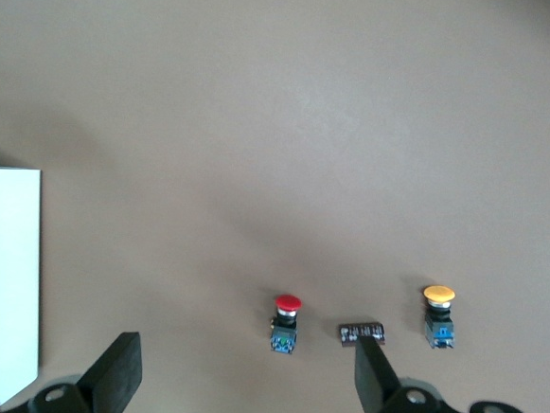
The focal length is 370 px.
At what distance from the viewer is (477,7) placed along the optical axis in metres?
0.478

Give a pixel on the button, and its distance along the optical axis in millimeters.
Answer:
(286,323), 523 millimeters

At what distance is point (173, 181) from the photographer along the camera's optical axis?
55.3cm

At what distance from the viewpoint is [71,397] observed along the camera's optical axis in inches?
4.22

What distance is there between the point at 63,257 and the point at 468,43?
0.677 m

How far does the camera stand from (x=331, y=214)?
529 millimetres

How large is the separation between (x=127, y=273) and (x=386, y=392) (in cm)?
53.9

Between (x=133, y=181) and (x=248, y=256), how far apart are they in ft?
0.688

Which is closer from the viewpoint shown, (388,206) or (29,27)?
(388,206)

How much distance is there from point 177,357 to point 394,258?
1.221 ft

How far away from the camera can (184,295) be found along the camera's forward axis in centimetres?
57.0

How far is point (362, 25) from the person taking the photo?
19.58 inches

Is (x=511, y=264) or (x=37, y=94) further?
(x=37, y=94)

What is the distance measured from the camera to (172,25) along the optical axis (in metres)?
0.529

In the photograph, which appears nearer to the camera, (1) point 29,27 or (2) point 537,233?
(2) point 537,233

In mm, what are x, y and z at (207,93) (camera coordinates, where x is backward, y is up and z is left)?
(-533, 164, 97)

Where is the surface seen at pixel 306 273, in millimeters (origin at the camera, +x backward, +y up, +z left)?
(-542, -99, -46)

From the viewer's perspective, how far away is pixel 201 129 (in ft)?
1.769
